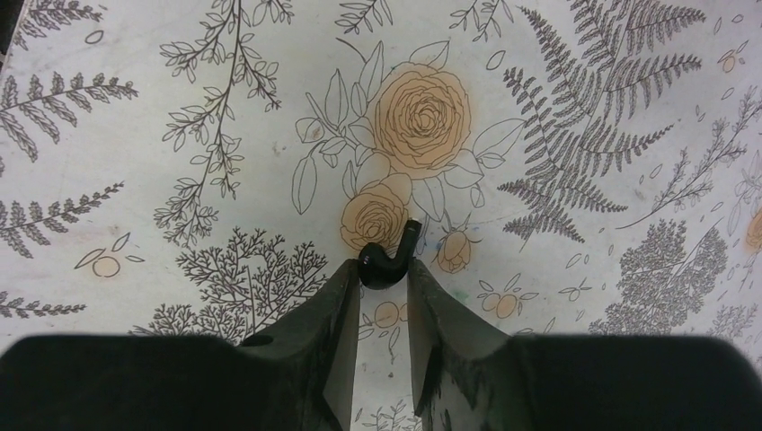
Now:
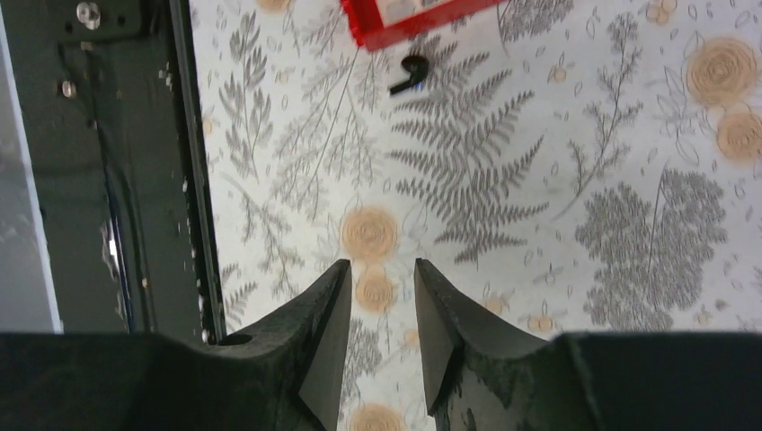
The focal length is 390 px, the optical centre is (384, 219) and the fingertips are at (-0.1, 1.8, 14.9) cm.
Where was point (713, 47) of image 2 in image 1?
out of view
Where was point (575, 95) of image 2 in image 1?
[721, 99]
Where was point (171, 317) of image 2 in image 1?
out of view
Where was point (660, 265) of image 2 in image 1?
[651, 318]
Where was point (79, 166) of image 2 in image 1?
out of view
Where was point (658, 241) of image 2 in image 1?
[665, 294]
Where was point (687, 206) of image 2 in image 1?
[701, 271]
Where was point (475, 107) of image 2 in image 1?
[651, 32]
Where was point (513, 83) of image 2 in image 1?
[695, 36]
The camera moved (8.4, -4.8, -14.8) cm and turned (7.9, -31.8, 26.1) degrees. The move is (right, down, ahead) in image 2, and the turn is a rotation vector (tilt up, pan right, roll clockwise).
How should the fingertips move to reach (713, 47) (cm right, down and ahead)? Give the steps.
Same point in image 1: out of view, so can't triangulate
Estimated depth ~ 23.0 cm
Right of the camera ~ 19.7 cm
Down from the camera ~ -10.3 cm
Offset = (right, down, depth) - fingertips = (19.7, -10.3, 23.0) - (-0.1, 1.8, 14.9) = (19.8, -12.1, 8.1) cm
Would the fingertips close on that exact spot? no
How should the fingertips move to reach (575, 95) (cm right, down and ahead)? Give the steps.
Same point in image 1: (721, 99)
Lens distortion: small
Without the rotation = (721, 99) rotated by (-7.9, 31.8, -26.1) degrees = (1207, -288)
Shift in x = 1207 - 575 = 632 px
Pixels from centre = 1207 - 384 = 823 px
Depth = (focal length * move right - pixels from centre * move ahead) / shift = (390 * 8.4 - 823 * (-14.8)) / 632 = (3276 - (-12180.4)) / 632 = 15456.4 / 632 = 24.5 cm
Right of the camera = (x - centre x) * depth / focal length = (575 - 384) * 24.5 / 390 = 12.0 cm
Down from the camera = (y - centre y) * depth / focal length = (95 - 219) * 24.5 / 390 = -7.8 cm
Offset = (right, down, depth) - fingertips = (12.0, -7.8, 24.5) - (-0.1, 1.8, 14.9) = (12.1, -9.6, 9.6) cm
Would the fingertips close on that exact spot? no
